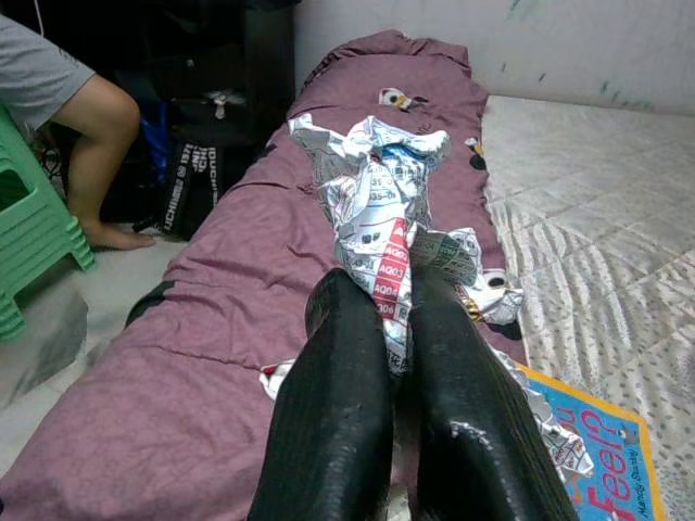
<question>What depth does the camera see the crumpled newspaper seen at x=375, y=206 at? Use inches.</question>
<answer>3.3</answer>
<question>Let me know how far beyond the spot at pixel x=440, y=360 the spot at pixel x=512, y=122 sits along the viewing direction. Use inches.</question>
<answer>44.9</answer>
<question>What depth would a depth sensor at the camera report for the spot at pixel x=585, y=333? Use inches.</question>
<answer>23.1</answer>
<question>Estimate the distance between the camera and the spot at pixel x=377, y=106. Use inches.</question>
<answer>44.7</answer>
